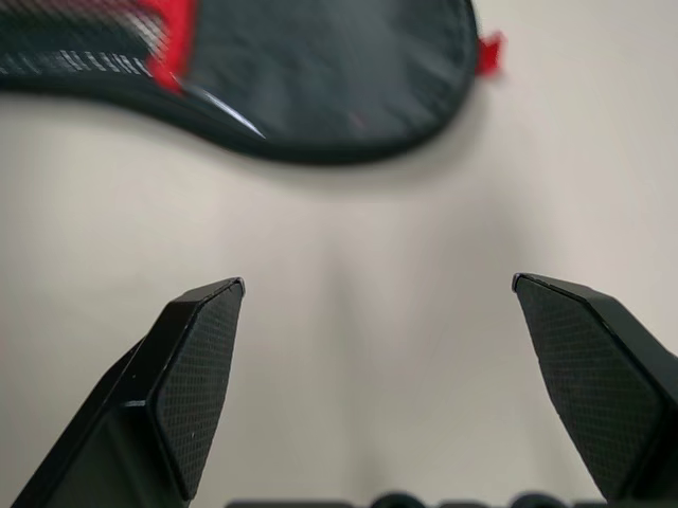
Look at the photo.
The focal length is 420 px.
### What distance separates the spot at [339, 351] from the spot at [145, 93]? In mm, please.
144

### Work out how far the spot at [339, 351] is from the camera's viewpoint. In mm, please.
164

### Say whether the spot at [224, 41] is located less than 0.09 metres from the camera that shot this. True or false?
False.

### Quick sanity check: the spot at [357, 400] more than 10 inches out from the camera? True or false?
False.

